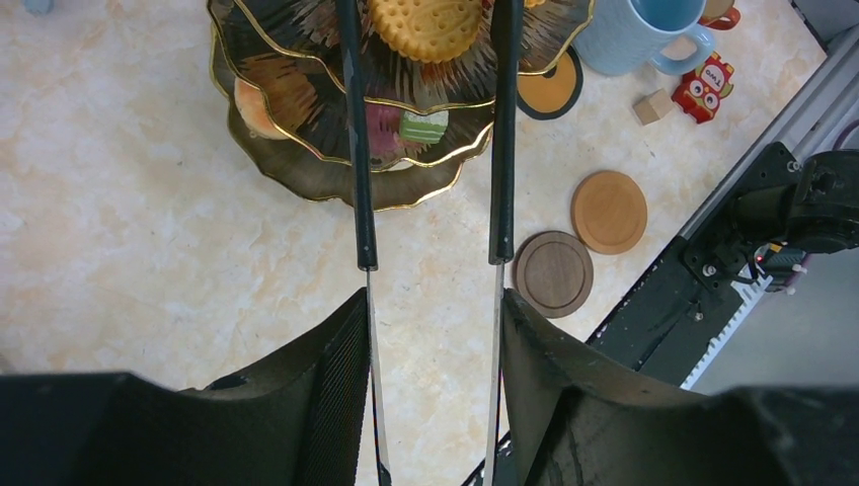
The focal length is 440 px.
For someone looking through this camera's viewfinder, is the light blue mug on their left or right?
Answer:
right
Is the strip of image to the left of the light blue mug narrower than the strip to its right?
Answer:
no
